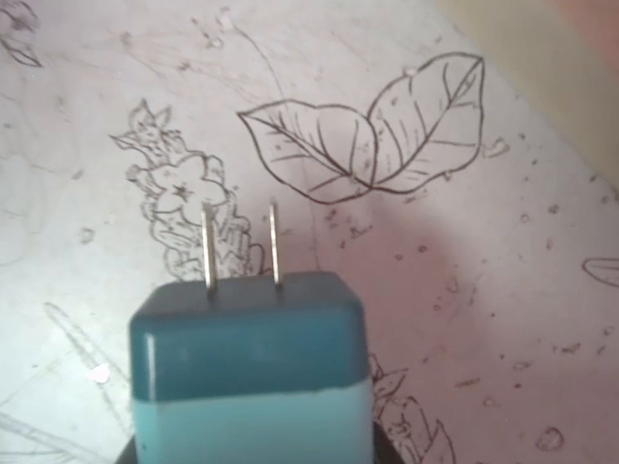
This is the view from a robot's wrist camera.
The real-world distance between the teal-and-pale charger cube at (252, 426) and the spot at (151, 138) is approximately 3 inches.
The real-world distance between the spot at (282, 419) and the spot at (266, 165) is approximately 3 inches.
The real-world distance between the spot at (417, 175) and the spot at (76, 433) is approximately 5 inches.
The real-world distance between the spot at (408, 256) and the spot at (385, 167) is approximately 1 inch.
